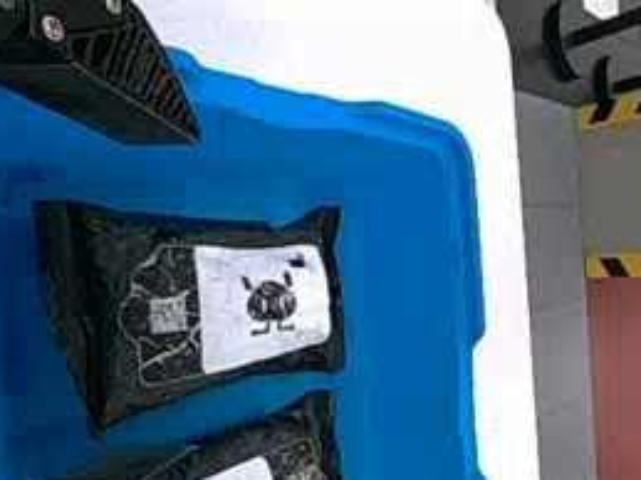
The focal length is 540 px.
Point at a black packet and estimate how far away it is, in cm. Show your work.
Location: (194, 303)
Endpoints: (49, 316), (339, 303)
Apparent span = √((339 − 49)² + (316 − 303)²) = 290 px
True span ≈ 12.9 cm
Distance = focal length × true span / apparent span = 540 × 12.9 / 290 = 24.0 cm
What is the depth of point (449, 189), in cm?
30.1
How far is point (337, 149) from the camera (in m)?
0.267
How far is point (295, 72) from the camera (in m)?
0.306
